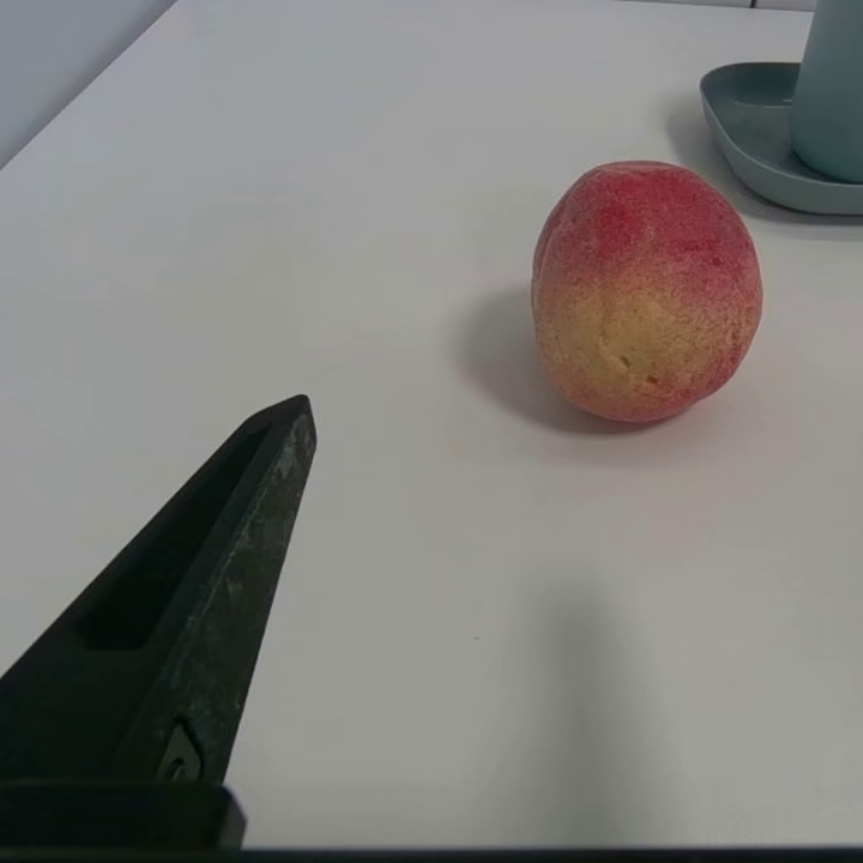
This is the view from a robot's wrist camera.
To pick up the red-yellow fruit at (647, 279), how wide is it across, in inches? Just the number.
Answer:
2.6
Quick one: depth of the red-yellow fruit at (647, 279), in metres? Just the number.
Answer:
0.208
